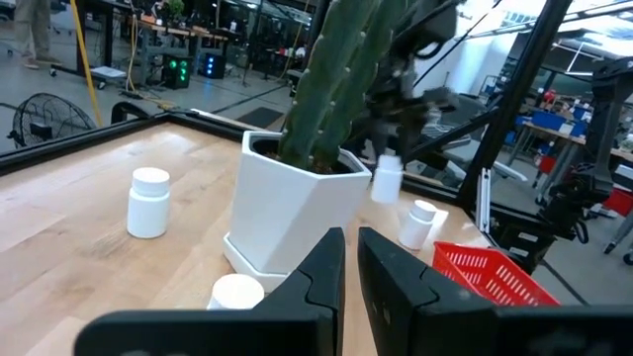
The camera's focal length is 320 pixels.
[INFO] the round cap at pixel 150,178 lateral displacement from the jaws: Left: 189 mm.
[INFO] fingers-to-green cactus at pixel 337,43 vertical offset, gripper frame: Up: 73 mm.
[INFO] range to the white-capped bottle at pixel 148,204 from gripper tips: 298 mm.
[INFO] the round cap at pixel 150,178 axial distance ahead of gripper: 221 mm.
[INFO] forward distance from the jaw tips along the gripper's pointing direction to the green cactus at pixel 337,43: 203 mm.
